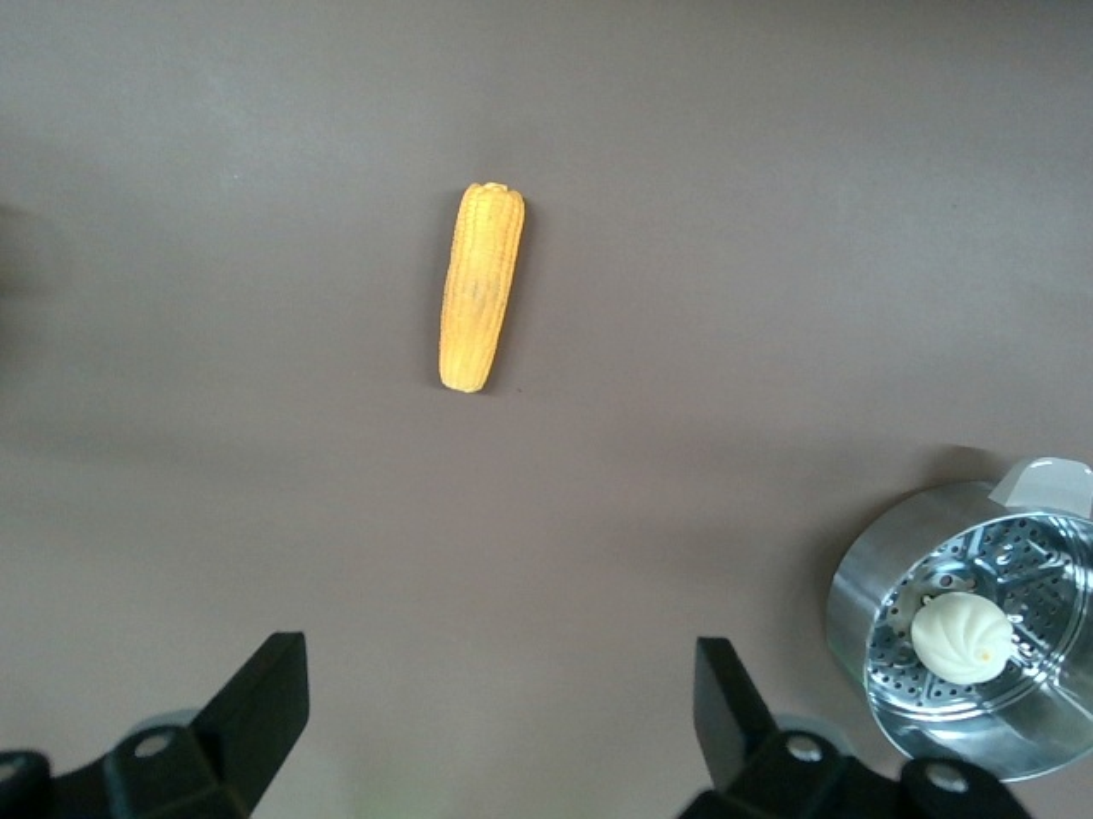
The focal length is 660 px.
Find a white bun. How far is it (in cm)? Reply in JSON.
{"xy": [964, 637], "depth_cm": 54.2}
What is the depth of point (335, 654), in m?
0.602
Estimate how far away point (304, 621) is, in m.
0.594
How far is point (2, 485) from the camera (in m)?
0.563
